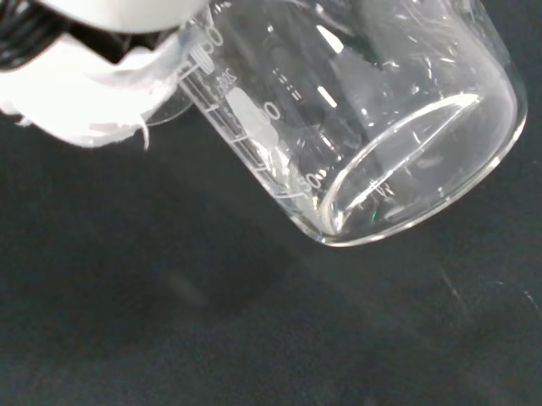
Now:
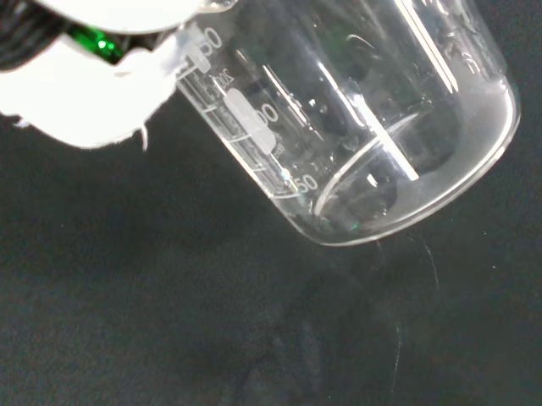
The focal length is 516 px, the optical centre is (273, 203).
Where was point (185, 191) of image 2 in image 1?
[201, 248]
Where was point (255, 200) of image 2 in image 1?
[284, 252]
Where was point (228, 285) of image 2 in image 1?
[261, 357]
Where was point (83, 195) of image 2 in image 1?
[89, 264]
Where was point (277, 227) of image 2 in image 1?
[315, 281]
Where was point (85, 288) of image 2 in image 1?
[92, 370]
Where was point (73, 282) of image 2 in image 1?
[78, 364]
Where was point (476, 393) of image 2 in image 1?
out of view
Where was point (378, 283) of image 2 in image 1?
[464, 345]
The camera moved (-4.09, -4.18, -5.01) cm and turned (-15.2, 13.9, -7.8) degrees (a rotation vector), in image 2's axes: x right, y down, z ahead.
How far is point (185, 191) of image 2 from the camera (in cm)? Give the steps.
In image 1: (201, 248)
Lens distortion: small
With the camera's turn undone = (201, 248) rotated by (15.2, -13.9, 7.8) degrees = (67, 88)
Parallax in x = 67 - 185 = -118 px
Pixels from centre = 67 - 273 = -206 px
Depth = (focal length * move right - pixels from centre * move ahead) / parallax = (516 * (-4.09) - (-206) * (-5.01)) / (-118) = (-2110.44 - 1032.06) / (-118) = -3142.5 / (-118) = 26.6 cm
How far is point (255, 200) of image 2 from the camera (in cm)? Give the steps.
In image 1: (284, 252)
Lens distortion: small
With the camera's turn undone = (284, 252) rotated by (15.2, -13.9, 7.8) degrees = (159, 106)
Parallax in x = 159 - 255 = -96 px
Pixels from centre = 159 - 273 = -114 px
Depth = (focal length * move right - pixels from centre * move ahead) / parallax = (516 * (-4.09) - (-114) * (-5.01)) / (-96) = (-2110.44 - 571.14) / (-96) = -2681.58 / (-96) = 27.9 cm
